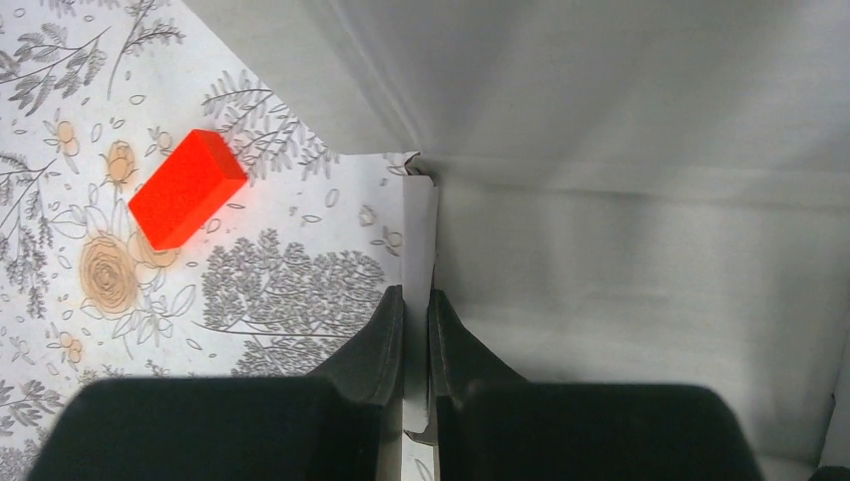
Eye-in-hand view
(1) Determine whether the red block at pixel 198,175 is within 2 inches of the end-effector fingertips.
[A] No
[B] Yes
Solution: [A] No
